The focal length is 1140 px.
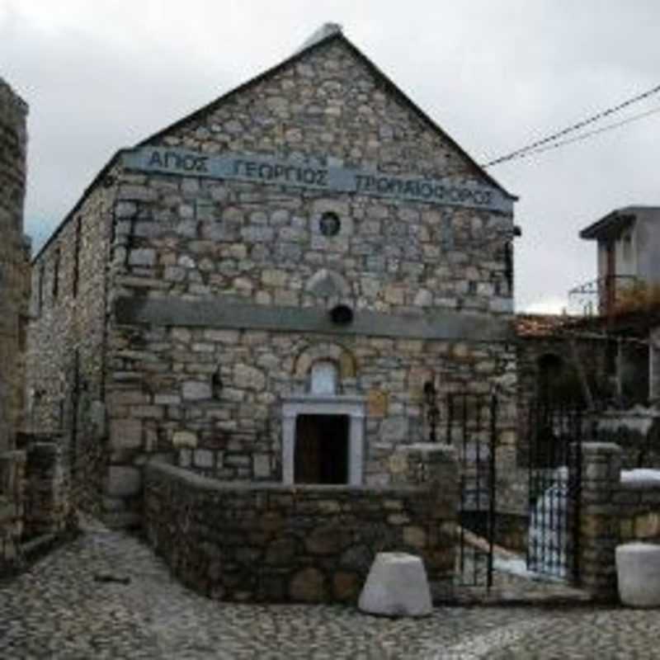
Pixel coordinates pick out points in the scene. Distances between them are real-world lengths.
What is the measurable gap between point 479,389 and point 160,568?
21.1ft

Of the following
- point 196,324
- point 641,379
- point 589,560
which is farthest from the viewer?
point 641,379

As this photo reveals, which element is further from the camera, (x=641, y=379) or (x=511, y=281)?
(x=641, y=379)

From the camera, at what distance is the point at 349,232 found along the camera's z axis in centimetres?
1587

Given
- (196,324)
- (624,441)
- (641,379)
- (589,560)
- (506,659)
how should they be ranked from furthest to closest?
(641,379)
(624,441)
(196,324)
(589,560)
(506,659)

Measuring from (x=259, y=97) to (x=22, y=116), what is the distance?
5.32 meters

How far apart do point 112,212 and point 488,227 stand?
5438mm

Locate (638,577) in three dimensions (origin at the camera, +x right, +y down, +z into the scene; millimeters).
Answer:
(2830, 2270, 10477)

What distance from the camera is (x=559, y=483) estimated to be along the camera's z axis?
11562 millimetres

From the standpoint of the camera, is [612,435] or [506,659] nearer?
[506,659]

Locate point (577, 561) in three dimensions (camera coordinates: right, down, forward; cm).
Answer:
(240, 225, 1109)

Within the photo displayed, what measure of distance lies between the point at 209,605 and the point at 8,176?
4.26 metres

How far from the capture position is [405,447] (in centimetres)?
1127

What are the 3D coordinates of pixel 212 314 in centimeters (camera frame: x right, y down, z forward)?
(-154, -20, 1497)

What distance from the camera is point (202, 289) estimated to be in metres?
15.0

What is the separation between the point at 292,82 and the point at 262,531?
7851 millimetres

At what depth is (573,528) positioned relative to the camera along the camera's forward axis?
11148 millimetres

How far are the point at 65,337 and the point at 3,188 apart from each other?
29.7 ft

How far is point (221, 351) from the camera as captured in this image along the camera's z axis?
49.3ft

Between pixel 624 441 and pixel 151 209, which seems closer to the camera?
pixel 151 209

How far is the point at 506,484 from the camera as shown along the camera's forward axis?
1647 cm

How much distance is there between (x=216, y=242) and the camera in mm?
15148

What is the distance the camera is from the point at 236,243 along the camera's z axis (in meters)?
15.2
